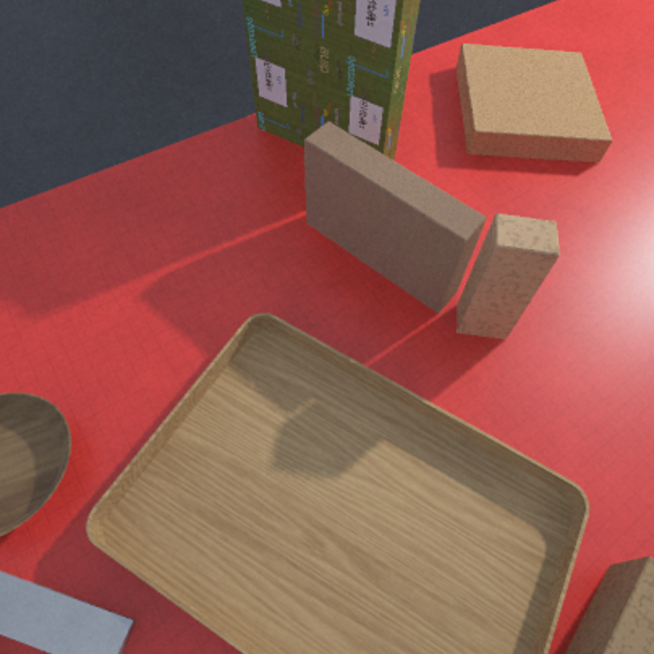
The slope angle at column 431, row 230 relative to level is 89 degrees.
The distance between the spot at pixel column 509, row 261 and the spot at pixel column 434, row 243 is 1.9 in.
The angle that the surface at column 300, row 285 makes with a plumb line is 90 degrees.
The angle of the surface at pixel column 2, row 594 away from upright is 90 degrees.
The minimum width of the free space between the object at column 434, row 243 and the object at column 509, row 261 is 0.2 in.
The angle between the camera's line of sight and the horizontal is 62 degrees.
